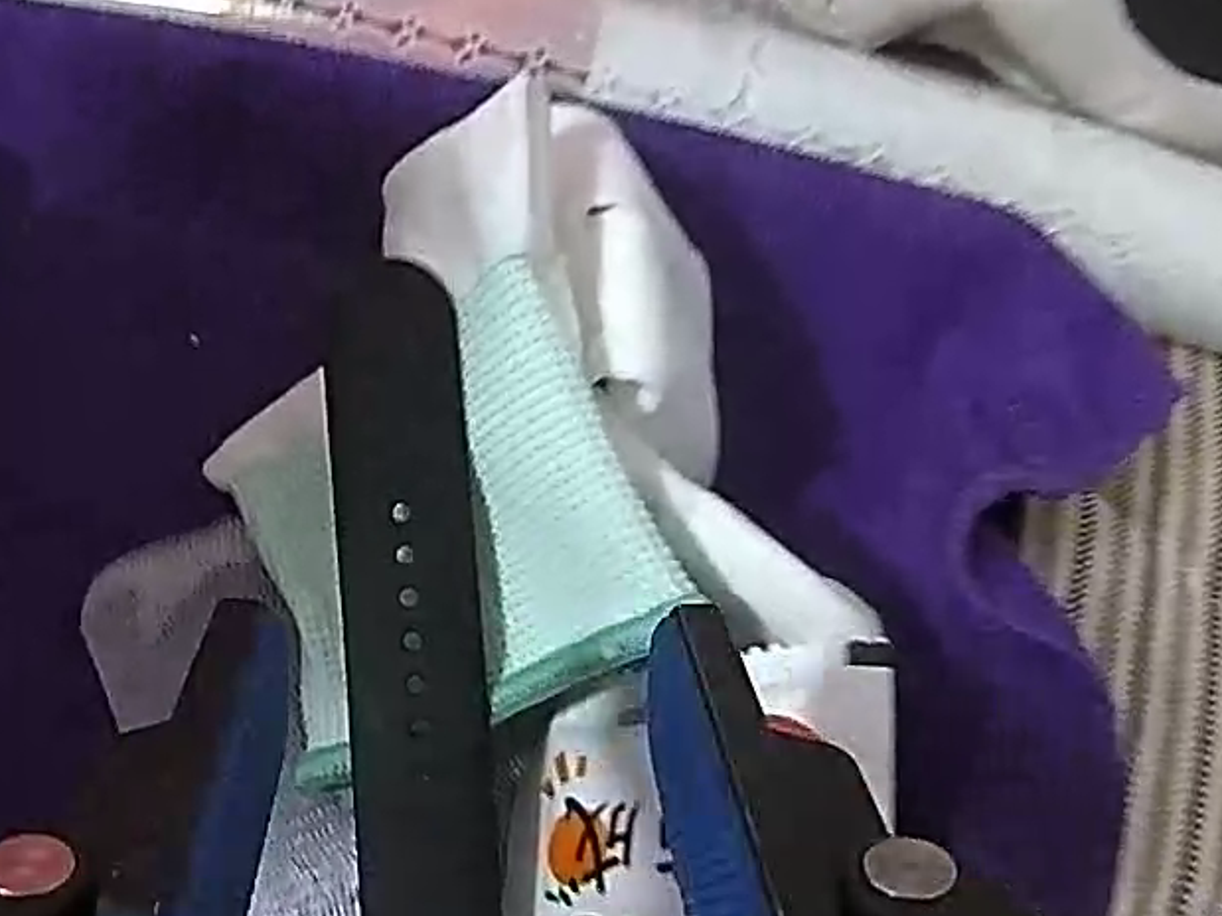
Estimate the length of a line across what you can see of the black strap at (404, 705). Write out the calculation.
True size ≈ 2.1 cm
Endpoints: (345, 707), (489, 703)
Size in the image = √((489 − 345)² + (707 − 703)²) = 144 px
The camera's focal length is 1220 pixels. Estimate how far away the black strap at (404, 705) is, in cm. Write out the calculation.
Distance = focal length × true size ÷ size in the image = 1220 × 2.1 ÷ 144 = 17.8 cm
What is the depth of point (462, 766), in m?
0.168
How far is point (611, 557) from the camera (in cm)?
15.8
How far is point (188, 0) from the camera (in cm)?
25.0
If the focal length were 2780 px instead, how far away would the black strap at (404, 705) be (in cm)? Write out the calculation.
Distance = focal length × true size ÷ size in the image = 2780 × 2.1 ÷ 144 = 40.5 cm
